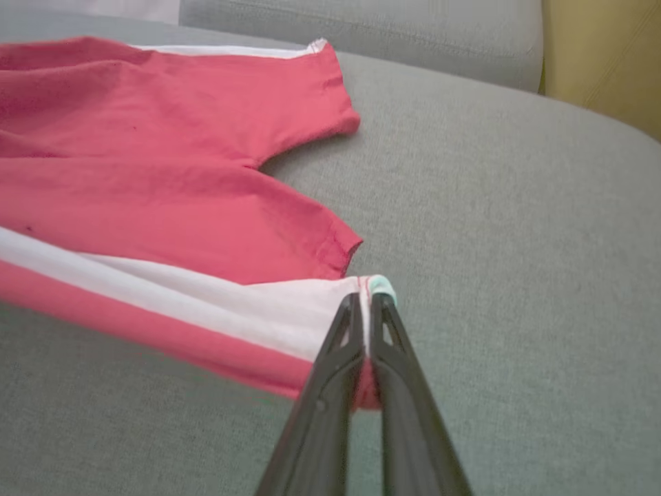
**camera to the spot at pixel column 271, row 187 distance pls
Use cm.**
Estimated at 23.9 cm.

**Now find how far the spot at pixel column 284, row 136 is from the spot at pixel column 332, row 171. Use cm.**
Around 4.8 cm.

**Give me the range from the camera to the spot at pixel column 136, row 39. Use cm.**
The spot at pixel column 136, row 39 sits about 37.1 cm away.

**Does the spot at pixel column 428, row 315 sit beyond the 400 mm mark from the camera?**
No

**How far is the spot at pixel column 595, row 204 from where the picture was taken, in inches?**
Roughly 10.9 in from the viewpoint.

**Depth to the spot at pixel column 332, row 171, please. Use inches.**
11.0 in, roughly.

